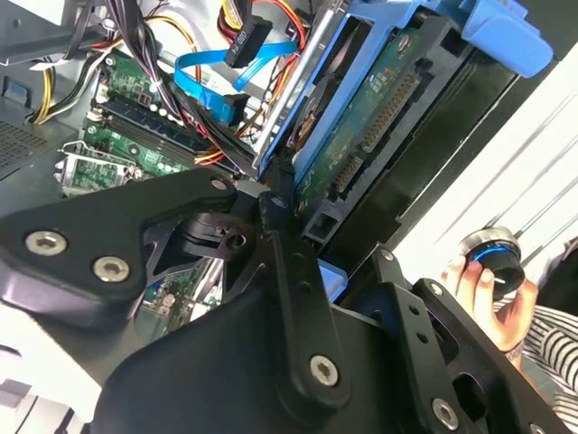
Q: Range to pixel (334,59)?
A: 6.6in.
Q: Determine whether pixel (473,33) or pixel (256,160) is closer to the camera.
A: Pixel (473,33).
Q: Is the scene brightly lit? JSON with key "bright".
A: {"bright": true}
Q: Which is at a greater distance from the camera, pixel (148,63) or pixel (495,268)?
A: Pixel (495,268).
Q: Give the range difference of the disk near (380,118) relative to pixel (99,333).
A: 1.6in.
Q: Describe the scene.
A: A black robotic gripper is positioned over an open computer case with green circuit boards, colored cables and blue plastic brackets. On the right, a person in striped clothing has a hand on a round black and silver device.
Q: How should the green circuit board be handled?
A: By its edges, avoiding static
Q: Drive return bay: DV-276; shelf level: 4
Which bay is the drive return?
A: DV-276
